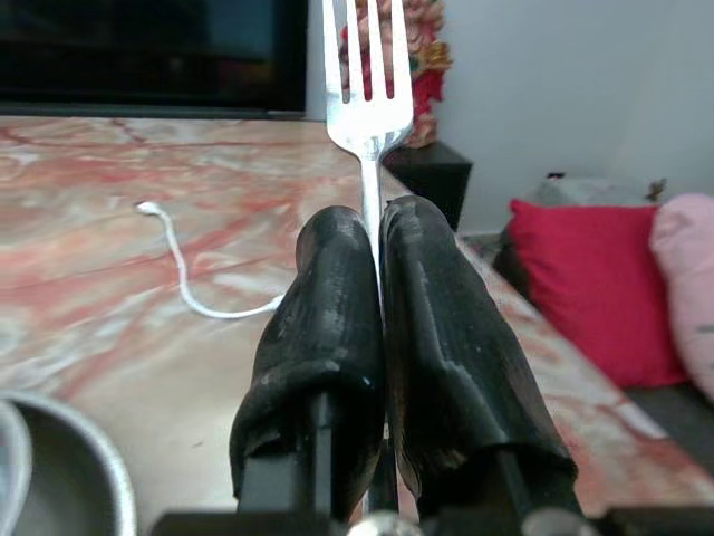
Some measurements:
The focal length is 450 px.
Q: Depth of the red cushion located at <580, 280> from the viewer?
A: approximately 31.8 inches
Q: i need the depth for the spot at <548, 293>
A: approximately 31.7 inches
